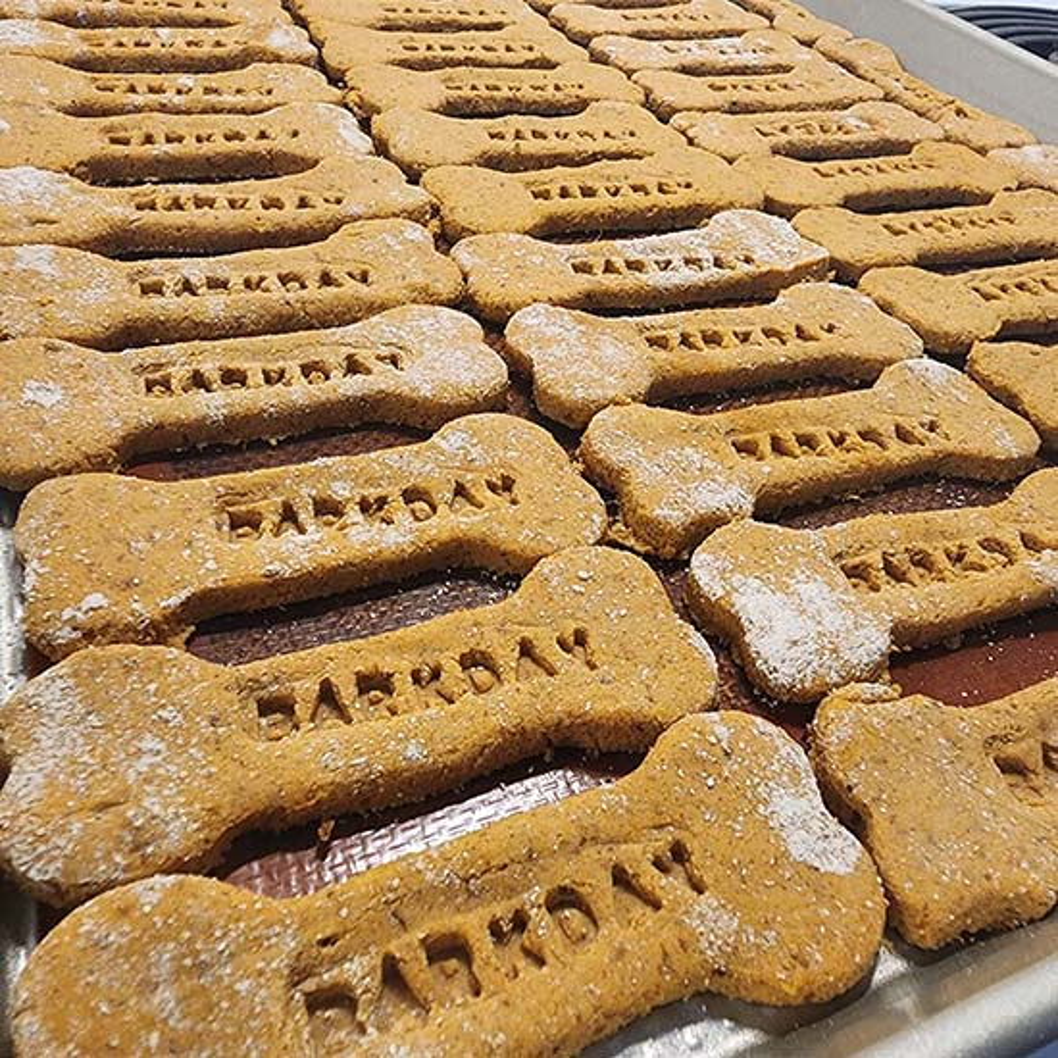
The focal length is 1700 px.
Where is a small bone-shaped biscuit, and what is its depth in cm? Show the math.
Position in the image: (293, 531)
Edge pixels: (27, 578), (587, 485)
Size in the image = sqrt((587 - 27)^2 + (578 - 485)^2) = 568 px
Physical size: about 9.0 cm
Distance = focal length * physical size / size in the image = 1700 * 9.0 / 568 = 26.9 cm
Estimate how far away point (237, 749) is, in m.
0.239
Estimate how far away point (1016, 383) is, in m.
0.335
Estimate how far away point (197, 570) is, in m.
0.260
